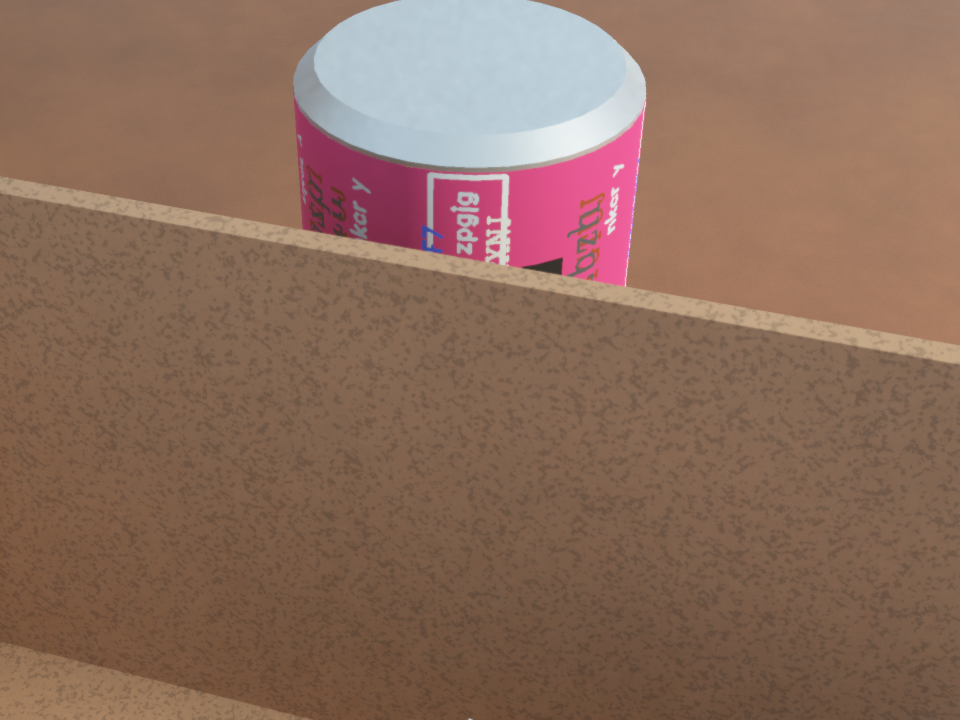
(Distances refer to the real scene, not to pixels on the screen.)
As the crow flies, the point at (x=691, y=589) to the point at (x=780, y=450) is thirty-five millimetres.
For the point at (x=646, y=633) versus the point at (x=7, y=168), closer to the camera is the point at (x=646, y=633).
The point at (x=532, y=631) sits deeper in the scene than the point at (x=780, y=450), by forty millimetres.
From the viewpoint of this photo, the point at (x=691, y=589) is two hundred thirty millimetres away.
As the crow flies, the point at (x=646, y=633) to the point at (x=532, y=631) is twenty-one millimetres.
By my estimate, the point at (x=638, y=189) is four hundred fifty-five millimetres from the camera.
